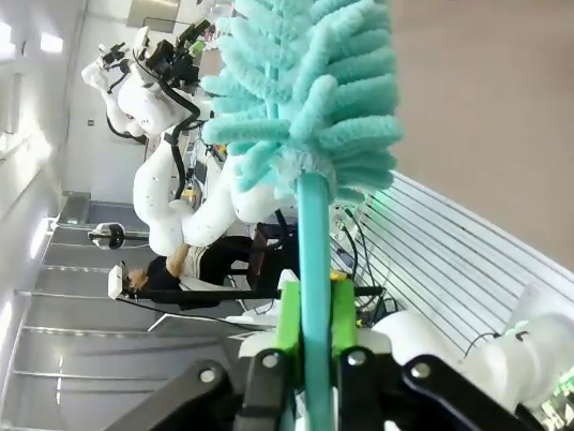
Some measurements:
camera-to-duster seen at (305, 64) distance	0.1 m
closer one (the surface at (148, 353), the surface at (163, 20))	the surface at (148, 353)
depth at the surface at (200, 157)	3.0 m
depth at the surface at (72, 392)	2.6 m
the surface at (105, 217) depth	5.5 m
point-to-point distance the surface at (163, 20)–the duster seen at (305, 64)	6.0 m
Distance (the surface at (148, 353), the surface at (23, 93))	2.8 m
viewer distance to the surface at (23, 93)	3.0 m
